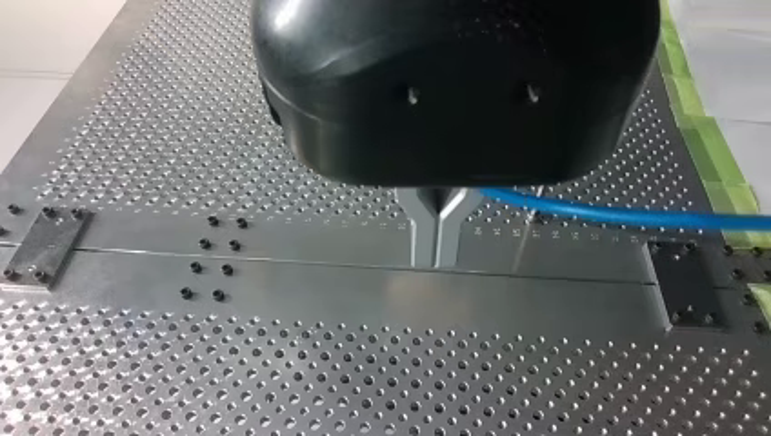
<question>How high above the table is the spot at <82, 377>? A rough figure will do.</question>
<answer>0 centimetres</answer>
